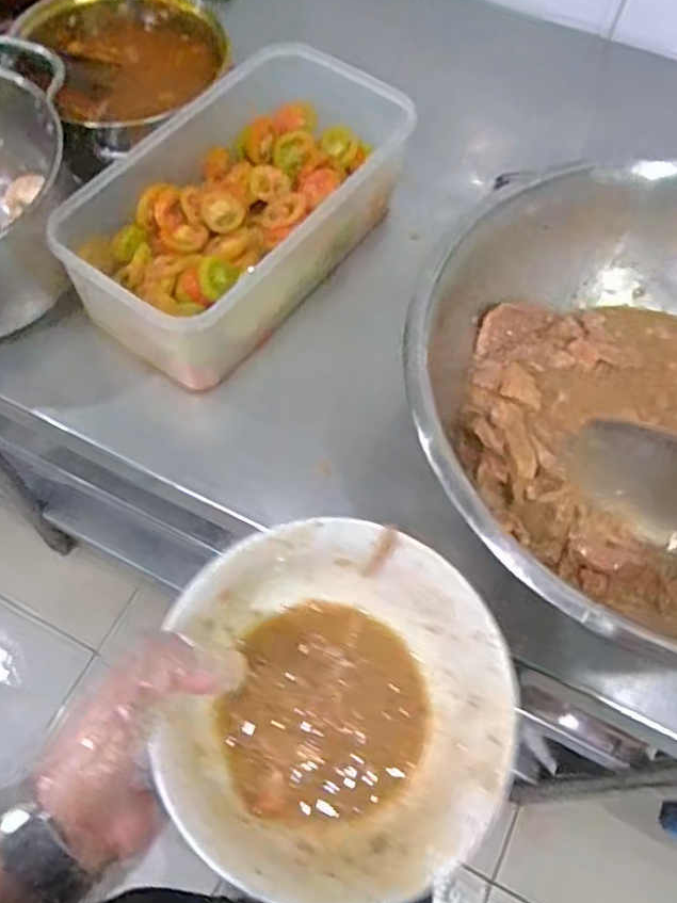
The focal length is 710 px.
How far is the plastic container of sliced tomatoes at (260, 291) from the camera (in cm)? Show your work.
Edges: (102, 331), (370, 75)
Actual size ≈ 30.7 cm
Apparent size = √((370 - 102)² + (331 - 75)²) = 371 px
Distance = focal length · actual size / apparent size = 710 · 30.7 / 371 = 58.8 cm
